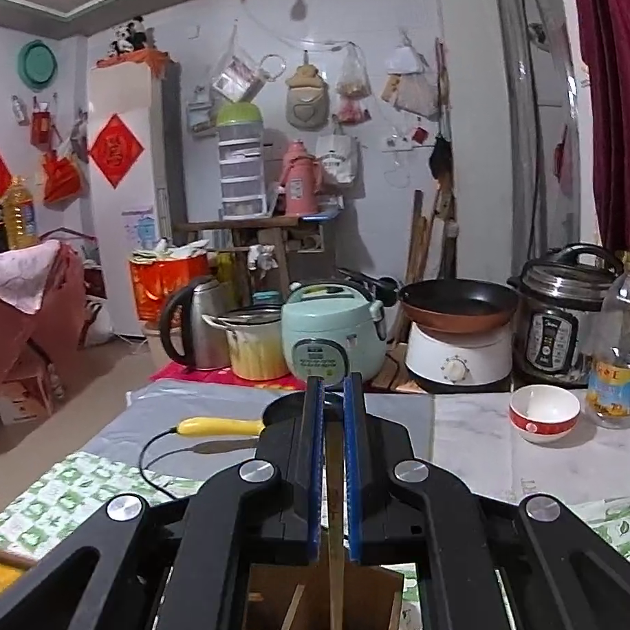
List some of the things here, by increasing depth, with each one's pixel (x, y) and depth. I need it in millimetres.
red and white bowl: [540, 413]; 580 mm
black electric pressure cooker: [562, 291]; 745 mm
white electric cooker: [439, 362]; 788 mm
mint green rice cooker: [332, 330]; 810 mm
brown frying pan: [449, 305]; 908 mm
yellow pot: [254, 337]; 918 mm
stainless steel electric kettle: [205, 346]; 1011 mm
clear plastic oil bottle: [20, 225]; 1434 mm

